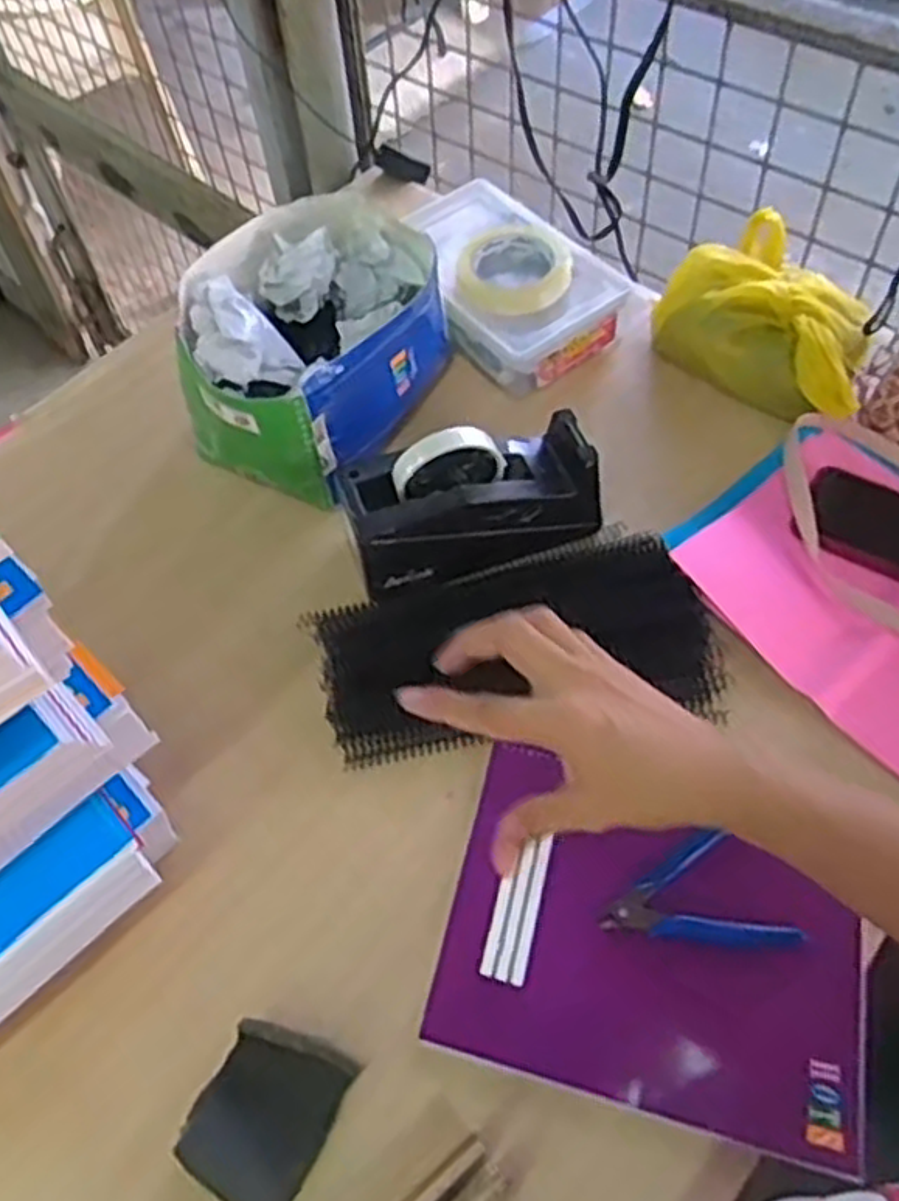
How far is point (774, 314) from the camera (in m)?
0.799
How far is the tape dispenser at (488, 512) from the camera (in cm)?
74.8
